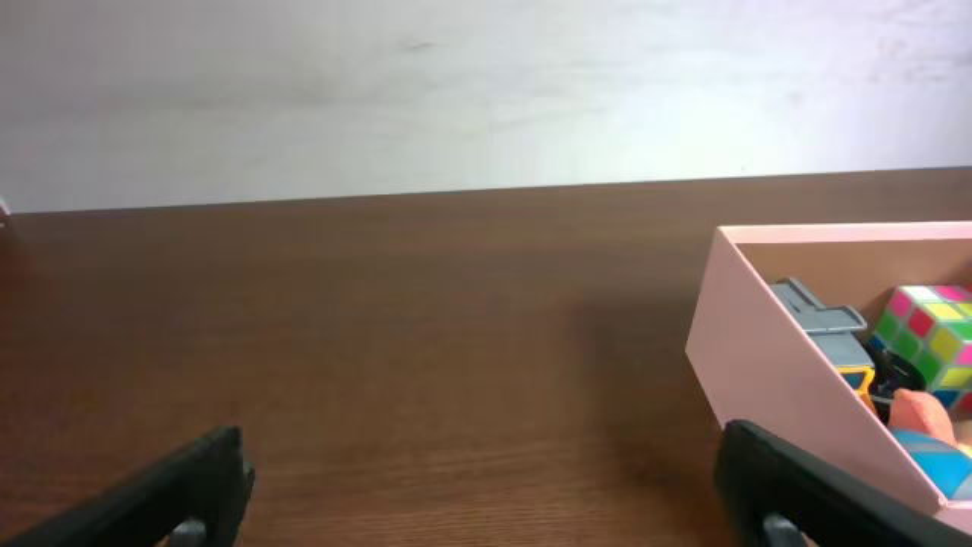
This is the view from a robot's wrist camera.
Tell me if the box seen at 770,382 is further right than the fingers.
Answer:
Yep.
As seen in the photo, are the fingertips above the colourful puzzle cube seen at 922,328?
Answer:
Nope.
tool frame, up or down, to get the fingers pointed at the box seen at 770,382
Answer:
In gripper coordinates, the vertical direction toward the box seen at 770,382 is down.
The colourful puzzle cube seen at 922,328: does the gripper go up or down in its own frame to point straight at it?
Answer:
For pointing at the colourful puzzle cube seen at 922,328, the required vertical shift in the end effector's frame is down.
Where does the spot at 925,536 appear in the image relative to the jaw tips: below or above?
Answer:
The spot at 925,536 appears below the jaw tips in the image.
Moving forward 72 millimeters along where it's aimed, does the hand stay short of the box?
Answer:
Yep.
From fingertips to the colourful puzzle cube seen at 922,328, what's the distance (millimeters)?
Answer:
Around 339 millimeters to the colourful puzzle cube seen at 922,328.
